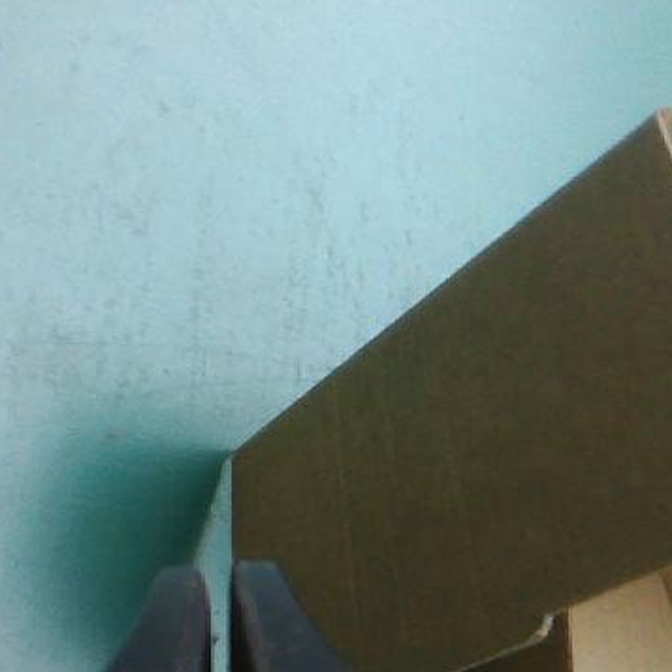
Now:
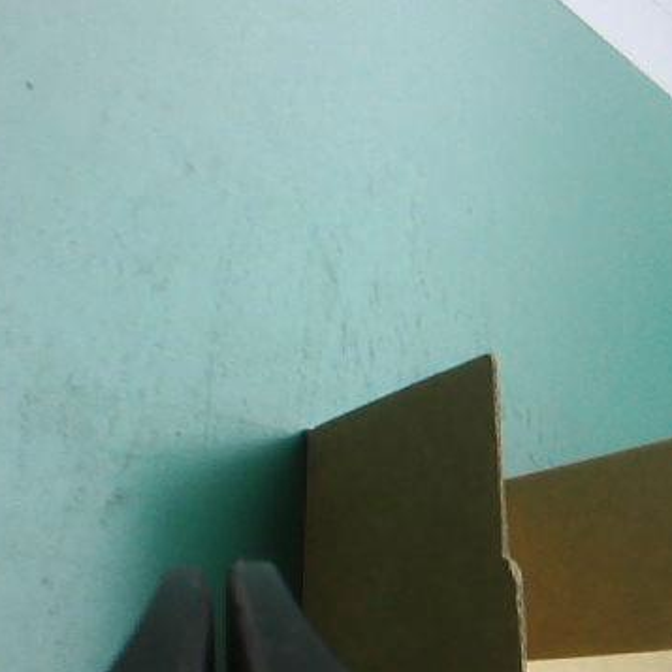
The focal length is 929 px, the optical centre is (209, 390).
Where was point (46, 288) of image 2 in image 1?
[24, 243]
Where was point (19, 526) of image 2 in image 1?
[15, 471]
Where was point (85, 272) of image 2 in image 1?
[63, 223]
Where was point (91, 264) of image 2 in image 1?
[68, 215]
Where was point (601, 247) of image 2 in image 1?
[610, 142]
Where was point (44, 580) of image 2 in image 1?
[42, 519]
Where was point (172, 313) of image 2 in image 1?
[153, 255]
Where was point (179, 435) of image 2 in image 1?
[167, 374]
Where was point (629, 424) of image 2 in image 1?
hidden
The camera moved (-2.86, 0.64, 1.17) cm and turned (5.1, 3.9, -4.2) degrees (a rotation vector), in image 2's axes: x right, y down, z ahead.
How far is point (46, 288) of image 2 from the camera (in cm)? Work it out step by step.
In image 1: (24, 243)
Lens distortion: small
Without the rotation = (24, 243) rotated by (-5.1, -3.9, 4.2) degrees = (-32, 310)
Disparity in x = -32 - 46 = -78 px
Pixels from centre = -32 - 209 = -241 px
Depth = (focal length · move right - pixels from centre · move ahead) / disparity = (929 · (-2.86) - (-241) · 1.17) / (-78) = (-2656.94 - (-281.97)) / (-78) = -2374.97 / (-78) = 30.4 cm
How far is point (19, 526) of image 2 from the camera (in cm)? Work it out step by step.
In image 1: (15, 471)
Lens distortion: small
Without the rotation = (15, 471) rotated by (-5.1, -3.9, 4.2) degrees = (-63, 540)
Disparity in x = -63 - 19 = -82 px
Pixels from centre = -63 - 209 = -272 px
Depth = (focal length · move right - pixels from centre · move ahead) / disparity = (929 · (-2.86) - (-272) · 1.17) / (-82) = (-2656.94 - (-318.24)) / (-82) = -2338.7 / (-82) = 28.5 cm
